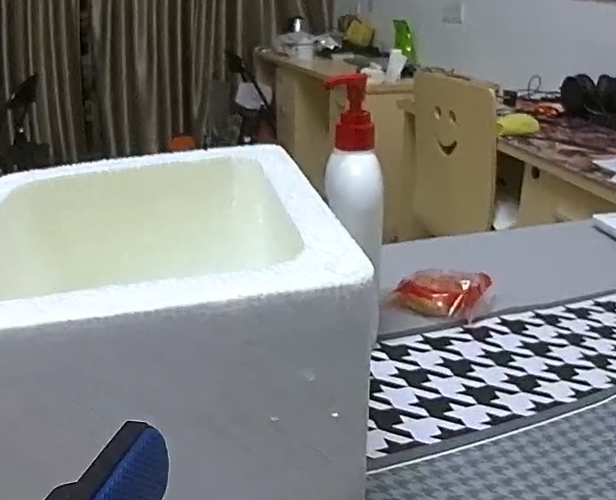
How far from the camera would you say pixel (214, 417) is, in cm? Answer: 18
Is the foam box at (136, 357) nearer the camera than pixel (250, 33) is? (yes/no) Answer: Yes
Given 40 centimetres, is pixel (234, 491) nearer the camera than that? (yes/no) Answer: Yes
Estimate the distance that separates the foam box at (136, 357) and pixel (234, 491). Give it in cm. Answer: 7
